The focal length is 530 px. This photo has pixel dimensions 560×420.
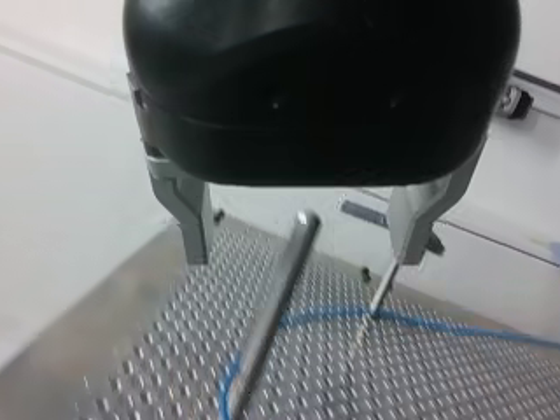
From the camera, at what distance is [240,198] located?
1060mm

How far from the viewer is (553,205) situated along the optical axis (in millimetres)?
1339

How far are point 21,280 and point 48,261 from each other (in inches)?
3.25

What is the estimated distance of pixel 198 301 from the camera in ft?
1.527

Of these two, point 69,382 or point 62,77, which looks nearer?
point 69,382

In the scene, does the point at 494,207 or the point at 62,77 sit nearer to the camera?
the point at 62,77

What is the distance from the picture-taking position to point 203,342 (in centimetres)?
40.7

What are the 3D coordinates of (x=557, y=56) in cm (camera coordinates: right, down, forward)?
(63.7, -35.1, 125.9)

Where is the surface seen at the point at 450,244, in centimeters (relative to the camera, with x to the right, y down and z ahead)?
(37.1, 7.5, 117.1)

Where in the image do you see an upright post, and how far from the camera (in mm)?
[272,307], 244 mm

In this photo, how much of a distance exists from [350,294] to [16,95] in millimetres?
925

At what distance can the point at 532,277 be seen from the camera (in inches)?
46.06

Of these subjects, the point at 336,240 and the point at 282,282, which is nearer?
the point at 282,282

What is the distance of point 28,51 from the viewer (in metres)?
1.232

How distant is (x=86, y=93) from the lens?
45.31 inches

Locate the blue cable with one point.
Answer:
(447, 326)

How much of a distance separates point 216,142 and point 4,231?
1294mm

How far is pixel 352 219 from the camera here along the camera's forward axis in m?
1.179

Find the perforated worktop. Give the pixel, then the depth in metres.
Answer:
[429,377], 0.499 metres

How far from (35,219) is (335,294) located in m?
0.866
